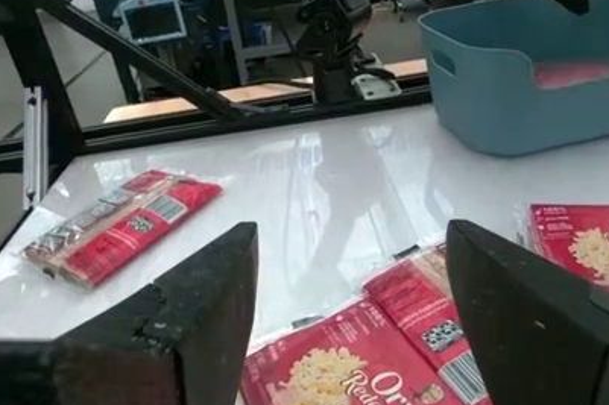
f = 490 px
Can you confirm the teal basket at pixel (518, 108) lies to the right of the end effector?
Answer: Yes
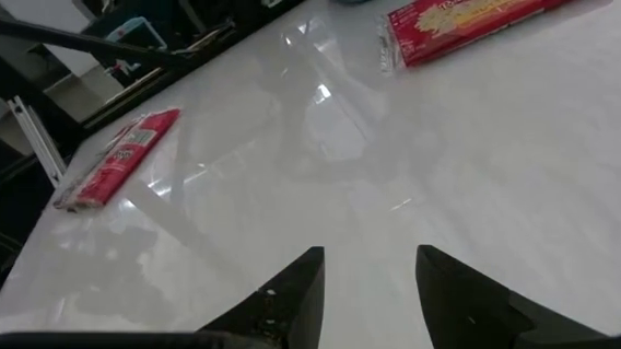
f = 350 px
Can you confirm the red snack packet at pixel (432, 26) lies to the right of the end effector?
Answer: Yes
